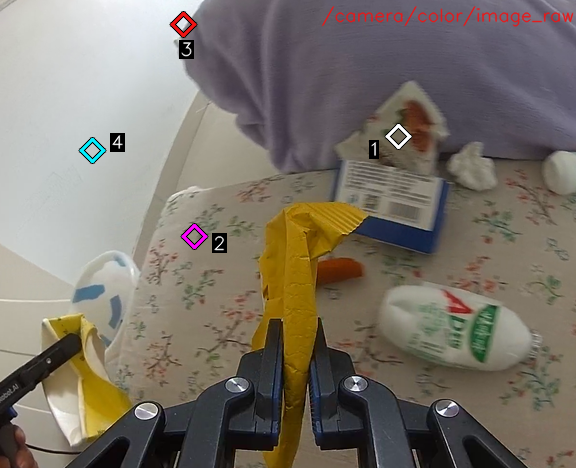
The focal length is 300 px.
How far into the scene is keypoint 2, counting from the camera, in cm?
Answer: 33.0 cm
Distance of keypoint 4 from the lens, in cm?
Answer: 67.8 cm
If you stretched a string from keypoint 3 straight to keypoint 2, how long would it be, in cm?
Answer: 135.9 cm
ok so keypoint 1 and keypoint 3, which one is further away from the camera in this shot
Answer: keypoint 3
